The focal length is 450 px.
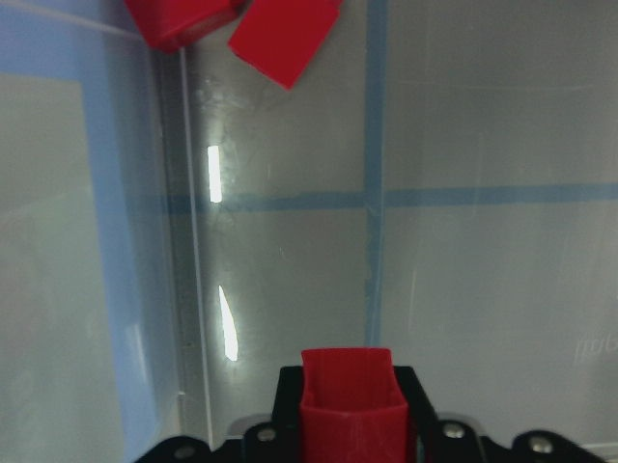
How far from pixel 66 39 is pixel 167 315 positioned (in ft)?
0.476

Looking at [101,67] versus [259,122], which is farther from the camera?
[259,122]

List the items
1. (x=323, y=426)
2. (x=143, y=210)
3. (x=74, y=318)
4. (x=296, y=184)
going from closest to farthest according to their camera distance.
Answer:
(x=323, y=426) < (x=74, y=318) < (x=143, y=210) < (x=296, y=184)

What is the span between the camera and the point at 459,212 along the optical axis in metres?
0.247

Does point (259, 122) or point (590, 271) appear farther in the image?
point (590, 271)

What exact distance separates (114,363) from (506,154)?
216mm

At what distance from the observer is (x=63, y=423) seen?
0.483 ft

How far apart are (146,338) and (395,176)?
0.150 metres

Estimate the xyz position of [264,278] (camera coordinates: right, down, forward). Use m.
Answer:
(-0.026, 0.025, 0.249)

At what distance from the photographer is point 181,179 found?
231 mm

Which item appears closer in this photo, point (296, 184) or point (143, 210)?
point (143, 210)

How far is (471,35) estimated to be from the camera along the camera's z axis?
22.2cm

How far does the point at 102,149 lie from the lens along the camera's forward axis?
17.0 centimetres

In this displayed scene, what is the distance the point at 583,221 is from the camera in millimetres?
253

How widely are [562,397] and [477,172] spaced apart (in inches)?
6.37

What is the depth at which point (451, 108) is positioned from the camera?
231mm

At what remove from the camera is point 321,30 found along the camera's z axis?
18.9 cm

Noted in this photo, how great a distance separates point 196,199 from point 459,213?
142mm

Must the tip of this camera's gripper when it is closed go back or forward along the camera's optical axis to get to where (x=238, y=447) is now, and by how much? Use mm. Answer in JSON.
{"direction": "back", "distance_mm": 45}

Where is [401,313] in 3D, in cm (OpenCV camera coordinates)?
(5.2, 4.7, 26.1)

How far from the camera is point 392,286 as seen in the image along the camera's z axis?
25.6 cm

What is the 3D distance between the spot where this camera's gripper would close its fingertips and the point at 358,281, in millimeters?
99

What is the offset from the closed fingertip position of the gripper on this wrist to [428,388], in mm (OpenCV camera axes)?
(59, 38, 116)

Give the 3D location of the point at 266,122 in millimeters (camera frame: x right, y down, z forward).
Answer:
(-23, -56, 226)

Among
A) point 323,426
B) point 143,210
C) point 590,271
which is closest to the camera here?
point 323,426

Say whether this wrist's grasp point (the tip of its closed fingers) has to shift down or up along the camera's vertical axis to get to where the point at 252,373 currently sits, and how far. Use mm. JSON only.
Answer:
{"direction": "down", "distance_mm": 25}

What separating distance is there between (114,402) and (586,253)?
25.8cm
